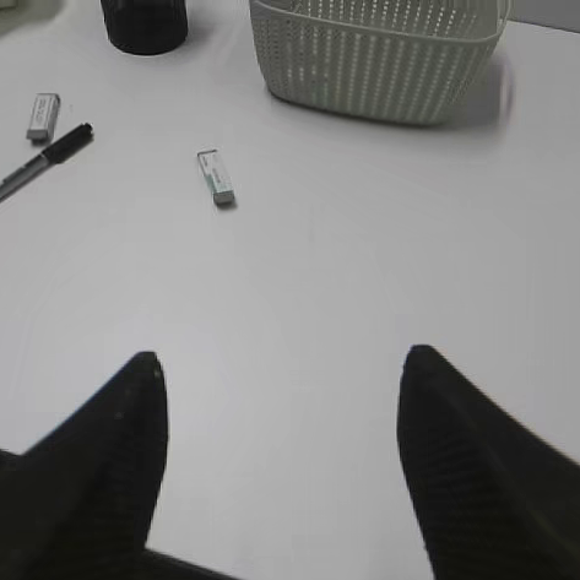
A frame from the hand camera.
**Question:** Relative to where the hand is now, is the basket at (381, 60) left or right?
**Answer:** right

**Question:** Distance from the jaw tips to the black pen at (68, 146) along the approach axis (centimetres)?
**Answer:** 38.3

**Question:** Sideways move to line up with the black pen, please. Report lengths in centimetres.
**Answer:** 16.7 left

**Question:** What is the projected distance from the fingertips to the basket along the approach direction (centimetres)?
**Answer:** 39.4

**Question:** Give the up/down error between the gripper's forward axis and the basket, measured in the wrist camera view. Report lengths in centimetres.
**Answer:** 2.9 up

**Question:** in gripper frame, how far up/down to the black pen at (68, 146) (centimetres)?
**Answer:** 3.5 down

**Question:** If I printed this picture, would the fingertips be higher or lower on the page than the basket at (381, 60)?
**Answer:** lower

